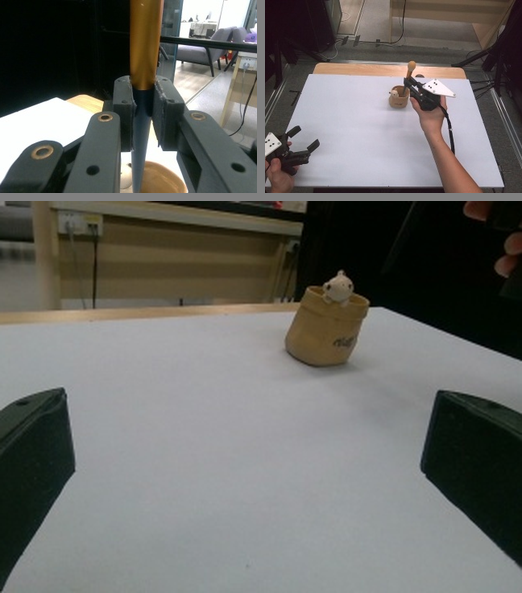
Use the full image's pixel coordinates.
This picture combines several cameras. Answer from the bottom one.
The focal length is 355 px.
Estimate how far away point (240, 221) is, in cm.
166.7
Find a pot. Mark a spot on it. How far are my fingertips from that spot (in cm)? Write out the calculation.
Where the fingertips would meet: pixel (241, 403), depth: about 11.2 cm
Pot: pixel (325, 334), depth: about 39.5 cm
Forward = object depth - fingertip depth = 39.5 - 11.2 = 28.3 cm
Right of the fingertips: about 11.8 cm
Down from the fingertips: about -7.2 cm
Total distance = sqrt(forward^2 + right^2 + down^2) = sqrt(28.3^2 + 11.8^2 + (-7.2)^2) = 31.5 cm
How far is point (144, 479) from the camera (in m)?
0.223
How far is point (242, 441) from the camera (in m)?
0.272
